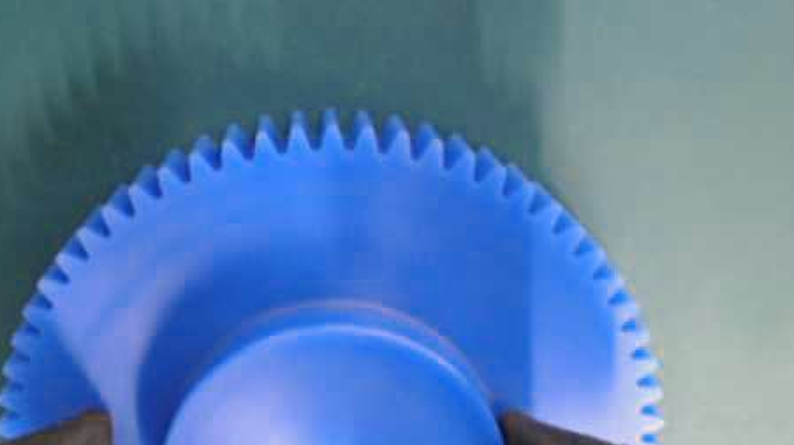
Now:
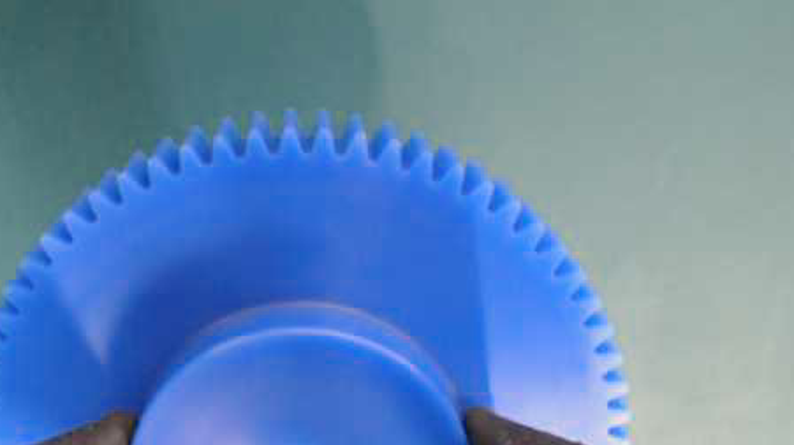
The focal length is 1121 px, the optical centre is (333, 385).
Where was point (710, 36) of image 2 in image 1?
out of view
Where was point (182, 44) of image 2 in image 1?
out of view
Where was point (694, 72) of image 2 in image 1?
out of view
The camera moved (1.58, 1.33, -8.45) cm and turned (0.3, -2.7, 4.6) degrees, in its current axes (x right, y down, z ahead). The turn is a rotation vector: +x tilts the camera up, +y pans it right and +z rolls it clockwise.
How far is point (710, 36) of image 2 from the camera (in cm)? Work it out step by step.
Same point in image 1: out of view, so can't triangulate
Estimated depth ≈ 24.4 cm
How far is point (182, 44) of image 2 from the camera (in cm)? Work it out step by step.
Same point in image 1: out of view, so can't triangulate
Estimated depth ≈ 24.5 cm
